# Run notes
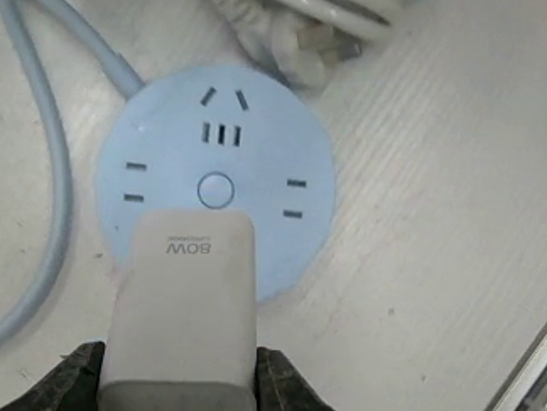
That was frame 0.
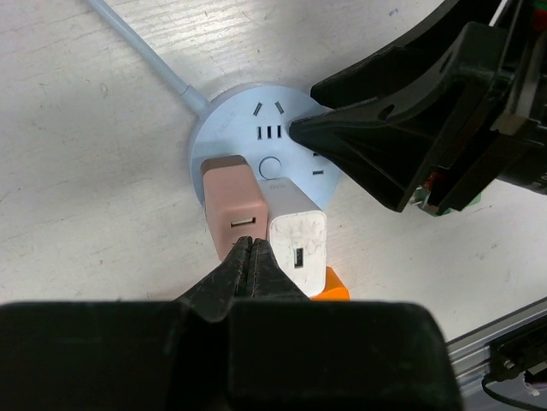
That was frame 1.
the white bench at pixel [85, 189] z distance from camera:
8.7 inches.
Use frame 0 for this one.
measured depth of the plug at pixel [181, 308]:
5.4 inches.
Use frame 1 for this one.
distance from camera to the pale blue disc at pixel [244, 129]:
8.0 inches.
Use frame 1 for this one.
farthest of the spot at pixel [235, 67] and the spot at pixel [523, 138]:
The spot at pixel [235, 67].
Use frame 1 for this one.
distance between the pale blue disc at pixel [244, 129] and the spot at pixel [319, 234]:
3.1 inches.
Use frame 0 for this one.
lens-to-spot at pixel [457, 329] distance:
12.8 inches.
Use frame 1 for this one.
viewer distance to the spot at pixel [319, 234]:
6.9 inches.
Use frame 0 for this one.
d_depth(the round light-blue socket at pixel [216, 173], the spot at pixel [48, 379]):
6.3 inches.
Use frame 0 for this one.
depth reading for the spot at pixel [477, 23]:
12.4 inches.
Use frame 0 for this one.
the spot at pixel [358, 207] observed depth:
12.3 inches.
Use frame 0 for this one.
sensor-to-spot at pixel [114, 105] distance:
11.6 inches.
